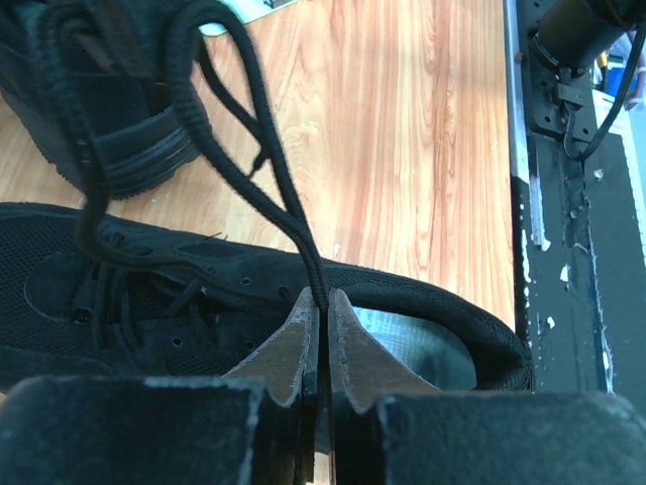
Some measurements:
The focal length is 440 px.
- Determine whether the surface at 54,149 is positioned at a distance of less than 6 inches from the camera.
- no
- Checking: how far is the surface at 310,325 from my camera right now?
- 4.2 inches
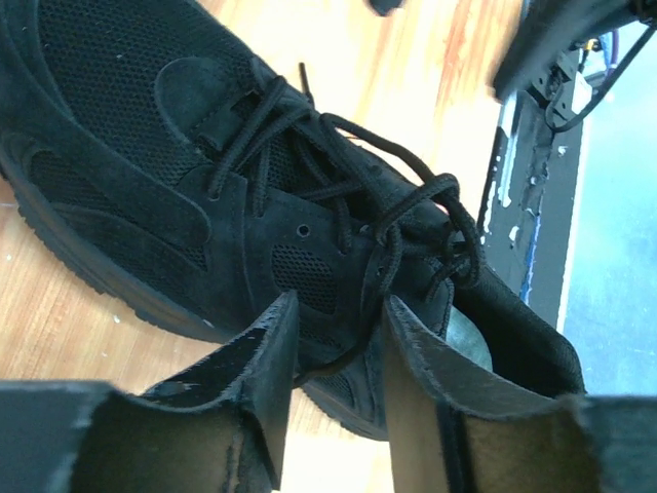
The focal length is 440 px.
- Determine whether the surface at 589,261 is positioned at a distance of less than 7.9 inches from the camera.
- no
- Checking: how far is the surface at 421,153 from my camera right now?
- 11.8 inches
